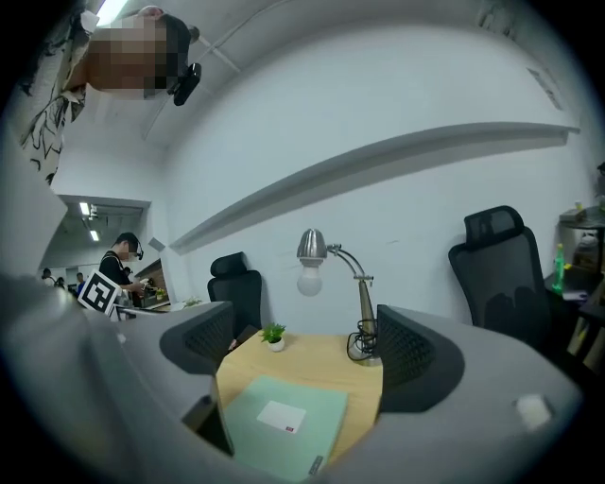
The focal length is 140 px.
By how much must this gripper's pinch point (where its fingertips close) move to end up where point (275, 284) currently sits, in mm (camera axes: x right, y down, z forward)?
(-187, 279, 870)

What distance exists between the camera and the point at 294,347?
448mm

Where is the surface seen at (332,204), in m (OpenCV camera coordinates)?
(0.170, -0.190, 0.806)

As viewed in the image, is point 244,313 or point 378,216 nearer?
point 378,216

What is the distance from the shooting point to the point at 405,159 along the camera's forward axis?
0.631 m

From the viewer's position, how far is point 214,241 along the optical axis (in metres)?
1.225

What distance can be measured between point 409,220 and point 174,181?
7.714 feet

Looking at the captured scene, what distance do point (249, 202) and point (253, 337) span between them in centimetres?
82.2

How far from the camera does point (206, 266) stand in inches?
51.34

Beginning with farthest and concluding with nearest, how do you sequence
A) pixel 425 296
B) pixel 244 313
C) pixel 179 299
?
pixel 179 299 → pixel 244 313 → pixel 425 296

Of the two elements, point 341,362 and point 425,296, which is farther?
point 425,296

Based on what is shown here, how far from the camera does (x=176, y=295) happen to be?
1377 millimetres

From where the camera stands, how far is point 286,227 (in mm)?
922

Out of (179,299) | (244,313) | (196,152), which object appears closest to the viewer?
(244,313)

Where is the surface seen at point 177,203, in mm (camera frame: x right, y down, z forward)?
(-1429, -383, 1292)

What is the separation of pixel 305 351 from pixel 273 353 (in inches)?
4.72

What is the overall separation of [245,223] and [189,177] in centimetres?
88.8

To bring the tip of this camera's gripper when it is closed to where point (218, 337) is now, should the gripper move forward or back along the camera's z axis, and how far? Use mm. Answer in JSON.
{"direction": "back", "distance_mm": 42}

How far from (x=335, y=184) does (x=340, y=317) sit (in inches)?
31.87

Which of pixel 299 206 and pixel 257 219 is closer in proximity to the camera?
pixel 299 206

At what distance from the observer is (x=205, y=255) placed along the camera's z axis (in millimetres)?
1299

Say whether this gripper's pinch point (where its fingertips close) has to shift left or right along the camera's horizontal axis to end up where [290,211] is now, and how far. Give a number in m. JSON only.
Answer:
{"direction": "left", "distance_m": 0.072}

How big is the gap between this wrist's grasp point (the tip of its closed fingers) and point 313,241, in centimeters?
15.9

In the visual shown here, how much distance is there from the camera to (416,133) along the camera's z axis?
493 mm

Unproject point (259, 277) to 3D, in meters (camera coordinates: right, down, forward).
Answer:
(-0.307, 0.284, 0.965)

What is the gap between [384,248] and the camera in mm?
708

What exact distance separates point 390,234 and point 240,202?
952 mm
